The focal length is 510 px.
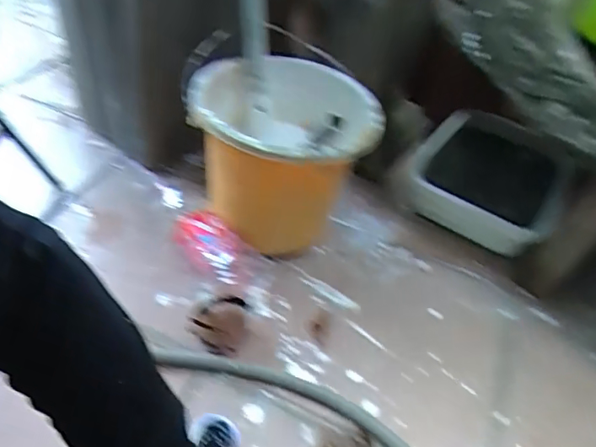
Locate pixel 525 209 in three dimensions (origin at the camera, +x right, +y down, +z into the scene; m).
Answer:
(0.543, -0.033, 1.231)

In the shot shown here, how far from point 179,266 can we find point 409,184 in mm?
481

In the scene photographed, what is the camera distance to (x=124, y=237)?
0.906 meters

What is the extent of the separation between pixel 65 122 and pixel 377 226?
76.0cm

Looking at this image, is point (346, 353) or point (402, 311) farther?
point (402, 311)

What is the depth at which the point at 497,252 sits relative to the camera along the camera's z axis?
0.956 m

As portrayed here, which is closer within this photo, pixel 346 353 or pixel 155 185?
pixel 346 353

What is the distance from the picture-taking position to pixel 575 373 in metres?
0.813

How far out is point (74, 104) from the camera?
3.985ft

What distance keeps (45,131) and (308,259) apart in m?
0.717

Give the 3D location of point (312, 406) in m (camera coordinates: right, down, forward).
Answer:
(0.020, 0.252, 0.704)

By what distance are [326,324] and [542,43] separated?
561 mm

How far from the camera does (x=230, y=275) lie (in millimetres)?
792

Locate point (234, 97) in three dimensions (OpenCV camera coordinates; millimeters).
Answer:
(-115, -228, 918)

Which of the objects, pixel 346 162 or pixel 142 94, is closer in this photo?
pixel 346 162

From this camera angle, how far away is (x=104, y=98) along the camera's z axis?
1072 millimetres

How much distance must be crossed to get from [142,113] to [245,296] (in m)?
0.449

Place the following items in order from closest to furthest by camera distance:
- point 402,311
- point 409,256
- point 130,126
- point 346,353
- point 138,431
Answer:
point 138,431 < point 346,353 < point 402,311 < point 409,256 < point 130,126

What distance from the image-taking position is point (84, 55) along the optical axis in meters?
1.040

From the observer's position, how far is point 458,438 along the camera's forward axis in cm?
70.0

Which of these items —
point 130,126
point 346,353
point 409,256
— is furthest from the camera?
point 130,126

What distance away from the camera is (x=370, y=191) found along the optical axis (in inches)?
42.57

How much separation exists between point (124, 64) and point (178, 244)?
34.9 centimetres
